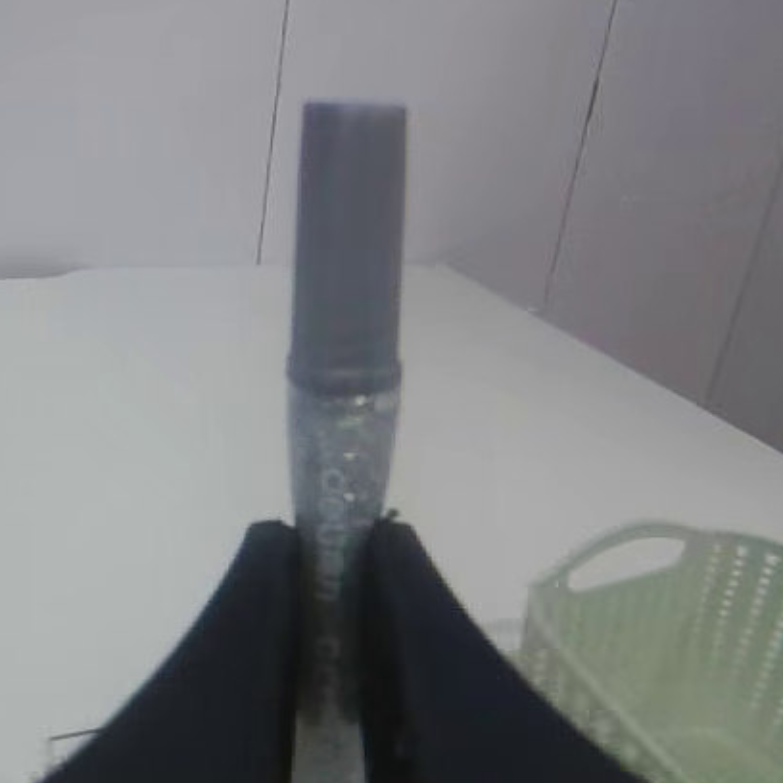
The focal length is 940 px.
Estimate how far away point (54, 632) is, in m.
0.426
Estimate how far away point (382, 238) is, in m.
0.110
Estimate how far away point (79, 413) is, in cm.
61.7
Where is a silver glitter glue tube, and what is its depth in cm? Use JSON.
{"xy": [344, 373], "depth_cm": 11.0}
